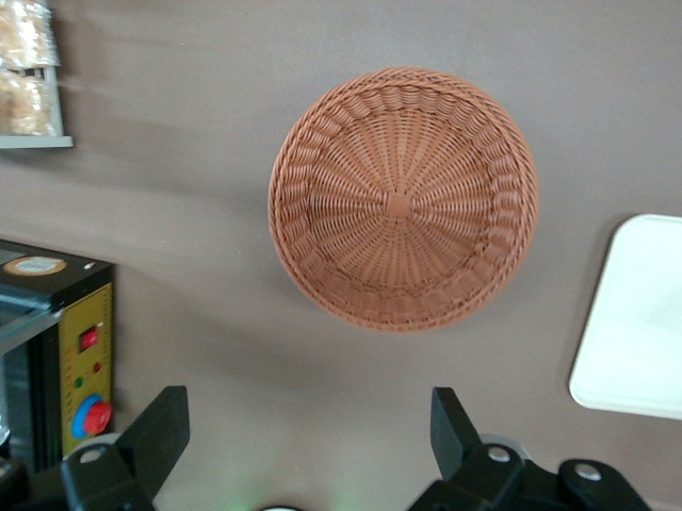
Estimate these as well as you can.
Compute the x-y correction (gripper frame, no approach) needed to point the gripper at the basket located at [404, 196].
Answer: Right 84 millimetres, then up 73 millimetres.
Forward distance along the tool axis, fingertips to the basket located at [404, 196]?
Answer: 335 millimetres.
